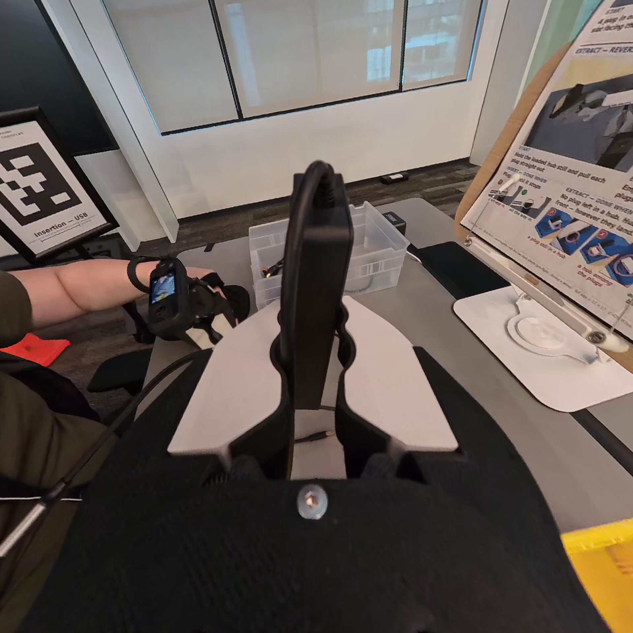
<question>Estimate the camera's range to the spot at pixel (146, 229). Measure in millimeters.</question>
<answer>2502 mm.</answer>
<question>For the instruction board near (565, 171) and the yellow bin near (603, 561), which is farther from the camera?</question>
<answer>The instruction board.</answer>
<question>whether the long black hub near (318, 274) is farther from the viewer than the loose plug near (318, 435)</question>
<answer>No.</answer>
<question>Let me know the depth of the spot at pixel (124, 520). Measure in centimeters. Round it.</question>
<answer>5 cm.</answer>
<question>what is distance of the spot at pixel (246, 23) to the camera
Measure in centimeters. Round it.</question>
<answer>203 cm.</answer>
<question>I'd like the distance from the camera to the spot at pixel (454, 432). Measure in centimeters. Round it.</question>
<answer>7 cm.</answer>
